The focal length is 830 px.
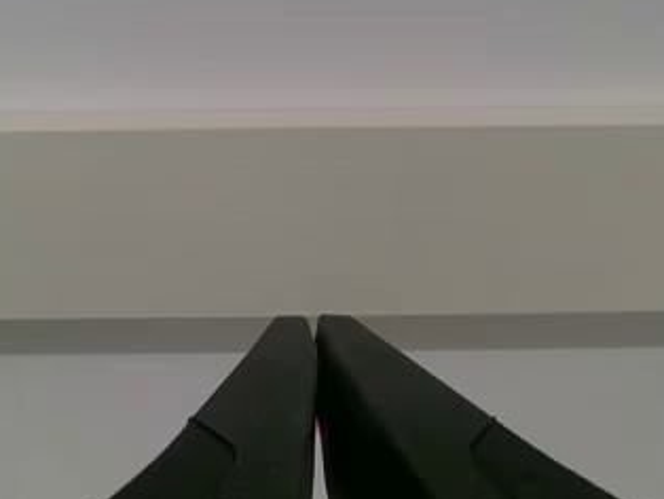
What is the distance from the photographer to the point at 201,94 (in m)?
0.376

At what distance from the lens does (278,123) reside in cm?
38.2

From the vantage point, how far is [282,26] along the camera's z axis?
36.7 cm

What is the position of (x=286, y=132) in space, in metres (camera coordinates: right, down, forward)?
(-0.022, -0.055, 0.383)

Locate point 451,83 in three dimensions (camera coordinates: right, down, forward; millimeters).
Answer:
(54, -77, 389)

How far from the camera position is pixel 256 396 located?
0.077 meters

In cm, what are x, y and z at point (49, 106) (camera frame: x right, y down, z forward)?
(-13.6, -6.9, 38.2)

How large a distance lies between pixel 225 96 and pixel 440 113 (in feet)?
0.332

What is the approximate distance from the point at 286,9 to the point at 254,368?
0.997 feet

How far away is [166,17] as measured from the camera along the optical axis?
359 millimetres

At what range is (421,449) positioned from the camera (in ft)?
0.227

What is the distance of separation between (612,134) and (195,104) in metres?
0.197

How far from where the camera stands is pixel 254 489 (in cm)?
6.1

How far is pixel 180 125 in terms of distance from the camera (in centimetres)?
37.5

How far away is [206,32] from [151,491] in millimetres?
328

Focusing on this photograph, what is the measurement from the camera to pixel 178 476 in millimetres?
62

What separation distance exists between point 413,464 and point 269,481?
12 mm
